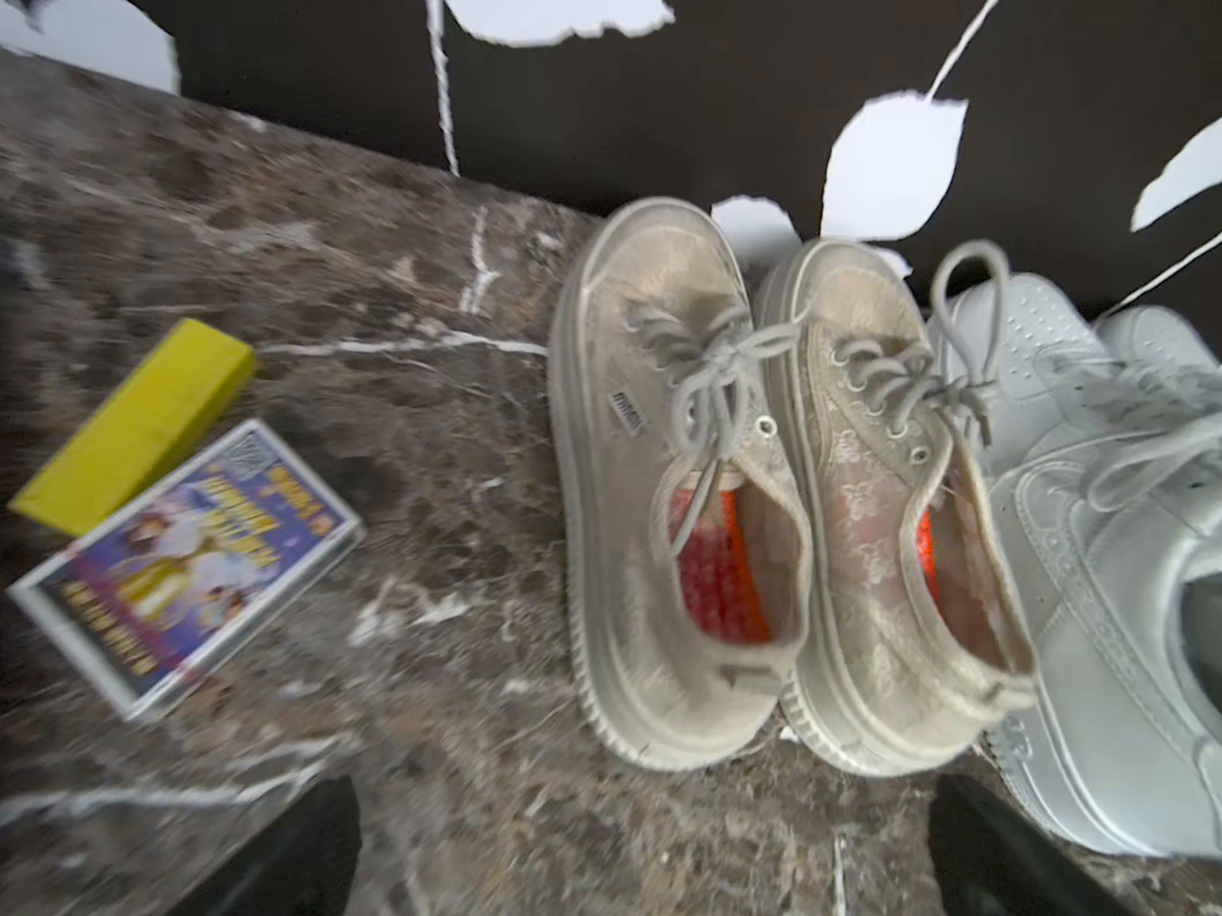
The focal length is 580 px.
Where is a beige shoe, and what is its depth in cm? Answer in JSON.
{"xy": [916, 666], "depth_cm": 20.0}
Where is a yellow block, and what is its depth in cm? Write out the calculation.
Position in the image: (143, 432)
Opposite edges: (104, 402), (173, 467)
Size in the image = √((173 - 104)² + (467 - 402)²) = 95 px
True size ≈ 3.5 cm
Distance from the camera = focal length × true size / size in the image = 580 × 3.5 / 95 = 21.4 cm
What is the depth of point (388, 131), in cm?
33.2
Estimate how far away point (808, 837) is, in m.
0.238
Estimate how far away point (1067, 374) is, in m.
0.286
